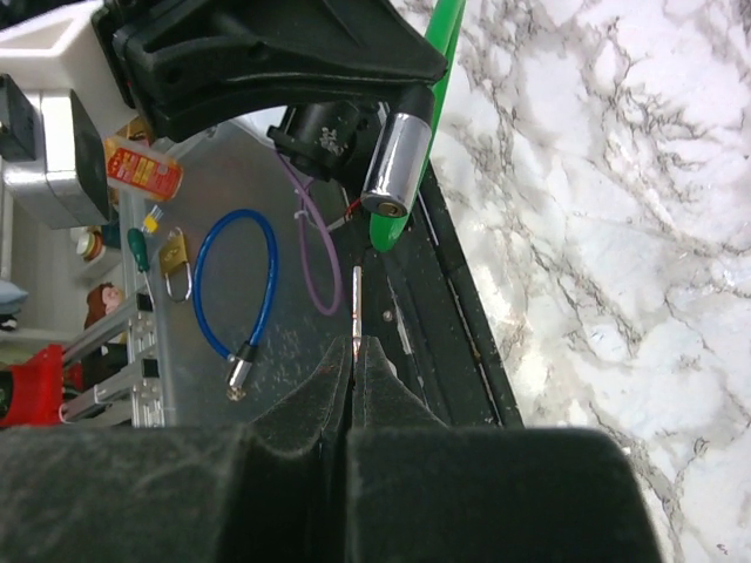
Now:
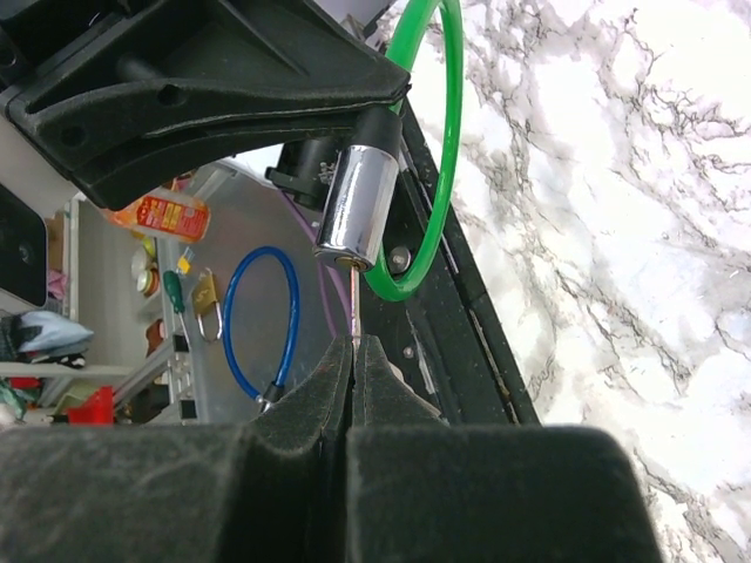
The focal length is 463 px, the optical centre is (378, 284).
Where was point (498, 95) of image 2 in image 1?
[488, 82]
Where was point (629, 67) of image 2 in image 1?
[608, 69]
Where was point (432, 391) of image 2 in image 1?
[408, 351]
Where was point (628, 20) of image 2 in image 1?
[611, 27]
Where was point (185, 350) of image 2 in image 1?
[149, 309]
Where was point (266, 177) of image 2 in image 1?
[268, 135]
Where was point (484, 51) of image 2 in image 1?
[477, 39]
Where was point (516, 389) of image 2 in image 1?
[487, 352]
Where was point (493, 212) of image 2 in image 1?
[476, 190]
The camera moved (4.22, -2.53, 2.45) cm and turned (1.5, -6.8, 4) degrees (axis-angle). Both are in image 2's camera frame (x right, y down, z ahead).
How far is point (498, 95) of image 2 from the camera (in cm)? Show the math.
In image 1: (488, 82)
Lens distortion: small
With the camera's turn undone = (488, 82) rotated by (-1.5, 6.8, -4) degrees = (532, 80)
Shift in x = 532 - 498 = 34 px
Pixels from centre = 532 - 378 = 154 px
Depth = (focal length * move right - pixels from centre * move ahead) / shift = (463 * 4.22 - 154 * 2.45) / 34 = (1953.86 - 377.3) / 34 = 1576.56 / 34 = 46.4 cm
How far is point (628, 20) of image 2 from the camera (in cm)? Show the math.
In image 1: (611, 27)
Lens distortion: small
With the camera's turn undone = (611, 27) rotated by (-1.5, 6.8, -4) degrees = (661, 8)
Shift in x = 661 - 628 = 33 px
Pixels from centre = 661 - 378 = 283 px
Depth = (focal length * move right - pixels from centre * move ahead) / shift = (463 * 4.22 - 283 * 2.45) / 33 = (1953.86 - 693.35) / 33 = 1260.51 / 33 = 38.2 cm
